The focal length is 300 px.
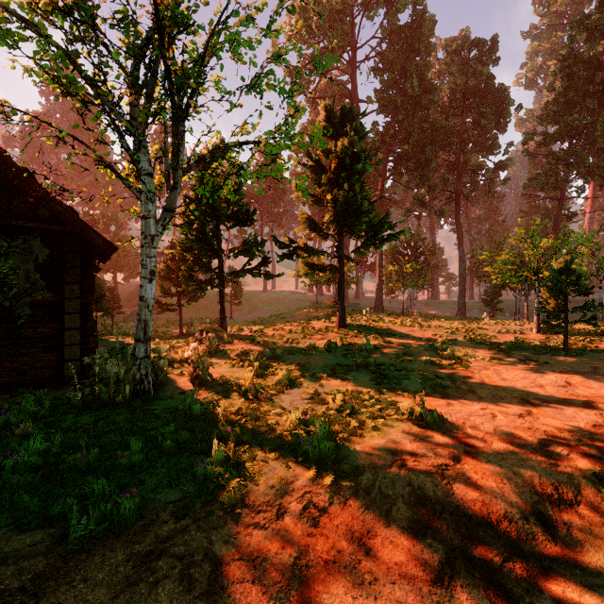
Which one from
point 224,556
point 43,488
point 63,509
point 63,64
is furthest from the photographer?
point 63,64

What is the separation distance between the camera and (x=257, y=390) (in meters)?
7.27

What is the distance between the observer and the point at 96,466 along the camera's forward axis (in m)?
3.93

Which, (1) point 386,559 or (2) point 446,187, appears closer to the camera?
(1) point 386,559

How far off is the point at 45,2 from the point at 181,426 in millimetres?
5850

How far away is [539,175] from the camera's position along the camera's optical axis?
28.5 metres

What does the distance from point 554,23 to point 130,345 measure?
81775 mm

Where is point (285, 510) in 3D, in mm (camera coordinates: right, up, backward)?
(-184, -2312, -3355)

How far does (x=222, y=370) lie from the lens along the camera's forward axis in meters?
9.16

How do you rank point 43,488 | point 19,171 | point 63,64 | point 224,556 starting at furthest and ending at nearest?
1. point 19,171
2. point 63,64
3. point 43,488
4. point 224,556

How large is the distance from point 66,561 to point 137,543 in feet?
1.80

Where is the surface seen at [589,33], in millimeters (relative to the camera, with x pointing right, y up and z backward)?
(22079, 20629, -23203)

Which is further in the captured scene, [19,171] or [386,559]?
[19,171]

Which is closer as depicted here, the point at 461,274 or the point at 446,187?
the point at 461,274

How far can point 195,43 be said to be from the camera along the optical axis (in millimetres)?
7902

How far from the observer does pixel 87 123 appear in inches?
2067

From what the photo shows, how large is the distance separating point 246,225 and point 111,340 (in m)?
9.19

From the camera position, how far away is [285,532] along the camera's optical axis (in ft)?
10.2

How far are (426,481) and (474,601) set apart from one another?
118 centimetres

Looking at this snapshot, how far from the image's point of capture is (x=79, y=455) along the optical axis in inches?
154

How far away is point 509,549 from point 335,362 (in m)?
6.99

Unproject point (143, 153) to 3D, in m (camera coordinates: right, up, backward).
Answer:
(-3.35, 3.15, -6.39)

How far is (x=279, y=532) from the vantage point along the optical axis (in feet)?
10.2
